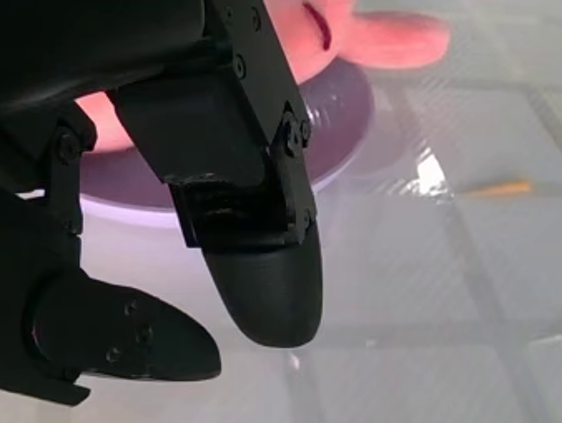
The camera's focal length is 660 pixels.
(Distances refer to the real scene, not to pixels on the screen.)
Tell me the distance between the point at <456, 373> and the point at <537, 89>. A rough figure will do.
Answer:
The distance is about 9 inches.
How far does the point at <333, 357> sit from the point at <353, 89>? A rough figure will do.
Answer:
It comes to 6 inches.
Who's farther from the camera here, the point at <333, 357> or the point at <69, 295>?
Answer:
The point at <333, 357>, by depth.
Give an estimate of the distance between the point at <519, 72> and the point at <378, 137>. A rough figure will do.
Answer:
My estimate is 5 inches.
Guess how far the point at <537, 89> is from the lens. A rough figure will do.
Answer:
That's 17 inches.
Looking at this photo, what's the depth of the point at <519, 72>? A rough figure will do.
Answer:
It's roughly 17 inches from the lens.
Next: the point at <378, 137> or the point at <456, 373>, which is closer to the camera?
Answer:
The point at <456, 373> is nearer the lens.
